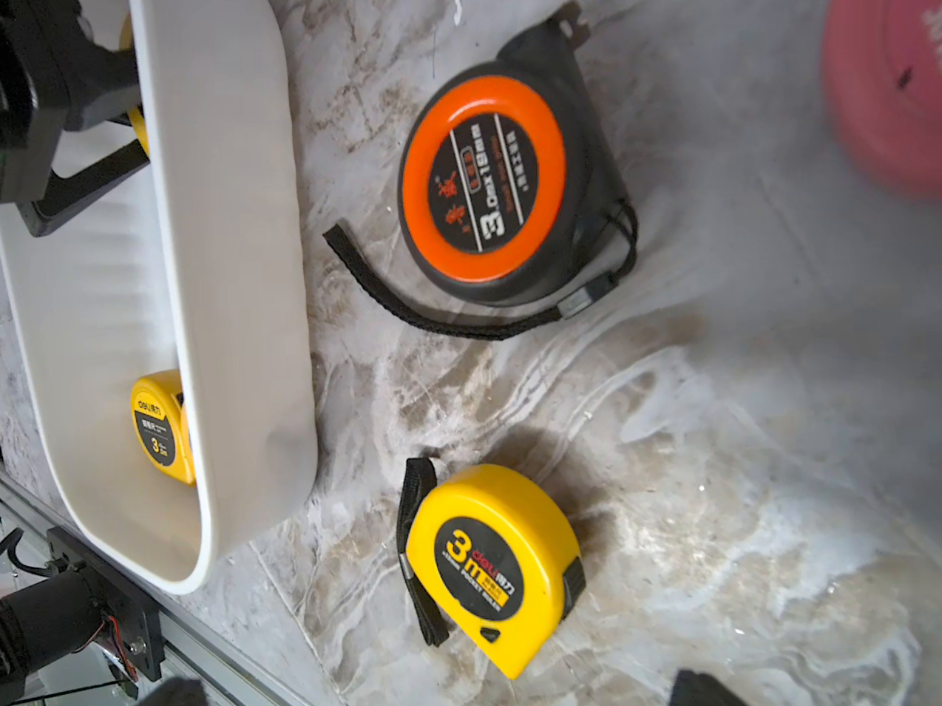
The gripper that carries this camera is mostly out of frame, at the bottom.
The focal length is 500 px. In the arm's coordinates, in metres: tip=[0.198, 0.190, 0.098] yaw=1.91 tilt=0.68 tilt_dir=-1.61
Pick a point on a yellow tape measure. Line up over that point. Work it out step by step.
Yellow tape measure: pixel (491, 561)
Going straight down, the gripper lands at: (602, 533)
Gap right in the image ≈ -0.025 m
Gap up in the image ≈ -0.006 m
Image right, in the arm's axes = (cos(yaw), sin(yaw)) = (cos(1.91), sin(1.91)) = (-0.333, 0.943)
Image up, in the arm's axes = (-sin(yaw), cos(yaw)) = (-0.943, -0.333)
Move = gap right · image right + gap up · image up = -0.025 · (-0.333, 0.943) + (-0.006) · (-0.943, -0.333) = (0.014, -0.022) m
Goal = tip + move = (0.198, 0.190) + (0.014, -0.022) = (0.212, 0.168) m
Length of the move = √(0.014² + (-0.022)²) = 0.026 m
Lined up before the move (within 0.02 m)? 0.026 ≥ 0.02, so no
